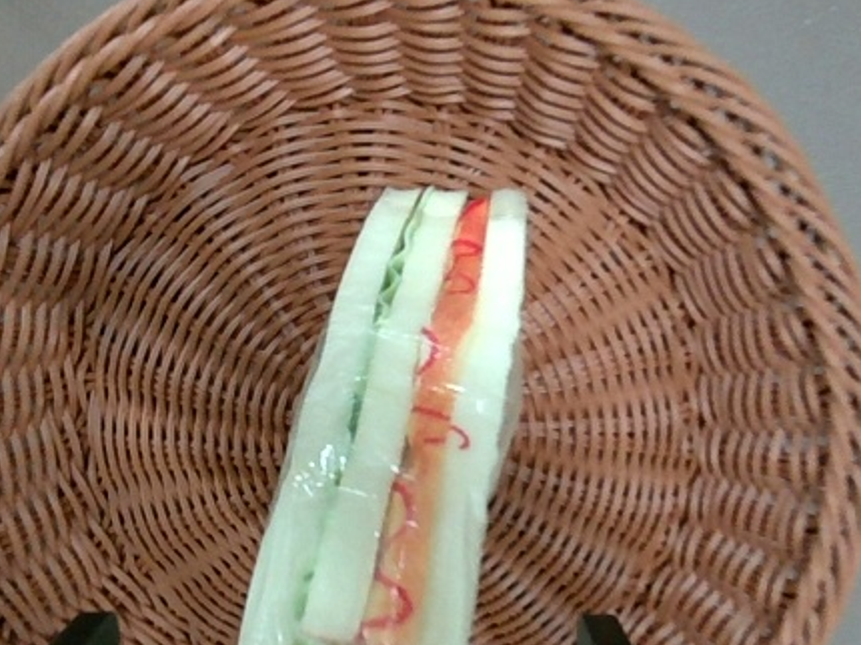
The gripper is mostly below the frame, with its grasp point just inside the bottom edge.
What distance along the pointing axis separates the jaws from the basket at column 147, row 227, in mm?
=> roughly 121 mm
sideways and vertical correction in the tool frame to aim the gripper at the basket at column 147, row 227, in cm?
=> left: 7.9 cm, up: 8.5 cm
